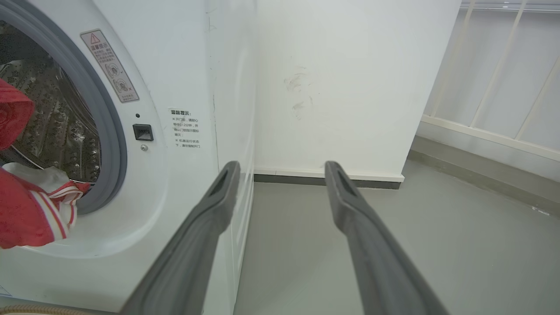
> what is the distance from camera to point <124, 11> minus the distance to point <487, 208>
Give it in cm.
approximately -70.8 cm
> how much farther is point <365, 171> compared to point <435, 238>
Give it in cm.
approximately 22.4 cm
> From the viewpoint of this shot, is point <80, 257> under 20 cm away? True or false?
false
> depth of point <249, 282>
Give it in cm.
approximately 60.3 cm
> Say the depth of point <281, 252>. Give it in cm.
approximately 69.7 cm
